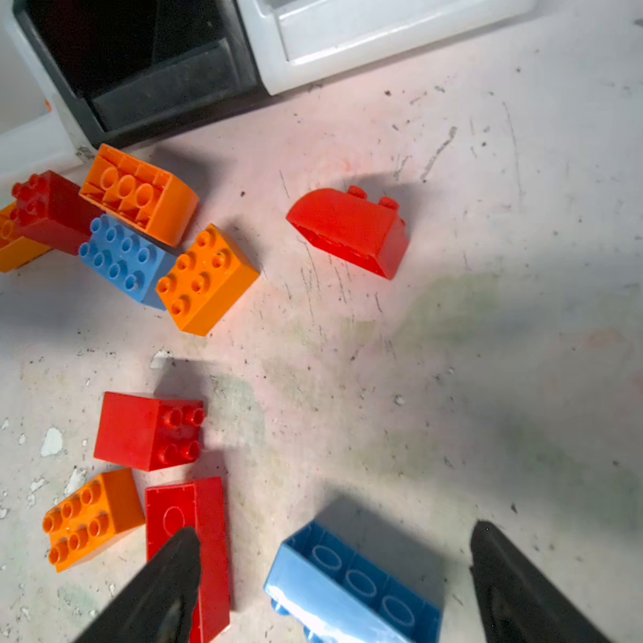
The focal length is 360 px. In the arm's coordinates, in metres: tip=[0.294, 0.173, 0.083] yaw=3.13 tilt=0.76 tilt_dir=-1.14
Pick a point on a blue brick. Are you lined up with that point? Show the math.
Blue brick: at (326, 585)
Where the gripper would land if lowered vertically: (391, 489)
Offset right in the picture ≈ -0.018 m
Offset up in the picture ≈ -0.027 m
Picture right, in the arm's axes = (cos(yaw), sin(yaw)) = (cos(3.13), sin(3.13)) = (-1.000, 0.012)
Picture up, in the arm's axes = (-sin(yaw), cos(yaw)) = (-0.012, -1.000)
Move = offset right * picture right + offset up * picture up = -0.018 * (-1.000, 0.012) + (-0.027) * (-0.012, -1.000) = (0.018, 0.027) m
Target = tip + move = (0.294, 0.173) + (0.018, 0.027) = (0.312, 0.200) m
Distance to move = sqrt(0.018^2 + 0.027^2) = 0.032 m
Lined up (within 0.02 m)? 0.032 >= 0.02, so no
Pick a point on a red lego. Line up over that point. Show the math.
Red lego: at (354, 229)
Where the gripper would land if lowered vertically: (391, 489)
Offset right in the picture ≈ -0.004 m
Offset up in the picture ≈ 0.102 m
Picture right, in the arm's axes = (cos(yaw), sin(yaw)) = (cos(3.13), sin(3.13)) = (-1.000, 0.012)
Picture up, in the arm's axes = (-sin(yaw), cos(yaw)) = (-0.012, -1.000)
Move = offset right * picture right + offset up * picture up = -0.004 * (-1.000, 0.012) + 0.102 * (-0.012, -1.000) = (0.003, -0.102) m
Target = tip + move = (0.294, 0.173) + (0.003, -0.102) = (0.297, 0.071) m
Distance to move = sqrt(0.003^2 + (-0.102)^2) = 0.102 m
Already lined up (within 0.02 m)? 0.102 >= 0.02, so no
